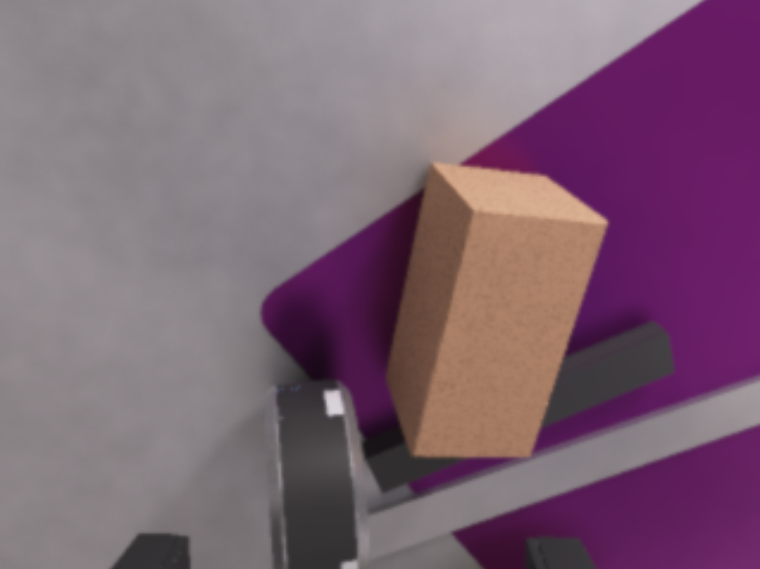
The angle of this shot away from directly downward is 30°.
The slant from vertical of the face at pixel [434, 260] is 0°.
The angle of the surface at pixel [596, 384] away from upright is 90°.
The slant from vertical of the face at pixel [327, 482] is 45°.
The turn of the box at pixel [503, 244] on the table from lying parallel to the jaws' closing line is 79°.
